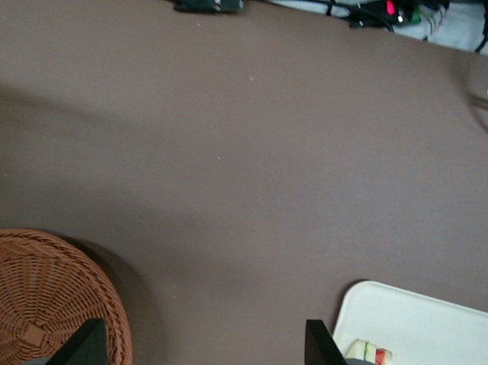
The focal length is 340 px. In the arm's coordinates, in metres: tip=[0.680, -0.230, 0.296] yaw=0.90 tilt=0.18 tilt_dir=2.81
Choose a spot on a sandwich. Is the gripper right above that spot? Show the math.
Sandwich: at (370, 354)
Spot straight below the gripper: (237, 255)
Error right in the picture ≈ 0.171 m
Error up in the picture ≈ -0.130 m
Picture right, in the arm's axes = (cos(yaw), sin(yaw)) = (cos(0.90), sin(0.90)) = (0.622, 0.783)
Picture up, in the arm's axes = (-sin(yaw), cos(yaw)) = (-0.783, 0.622)
Move = error right · picture right + error up · picture up = 0.171 · (0.622, 0.783) + (-0.130) · (-0.783, 0.622) = (0.208, 0.053) m
New position = tip + move = (0.680, -0.230) + (0.208, 0.053) = (0.888, -0.177) m
Length of the move = √(0.208² + 0.053²) = 0.215 m
Lined up (within 0.02 m)? 0.215 ≥ 0.02, so no
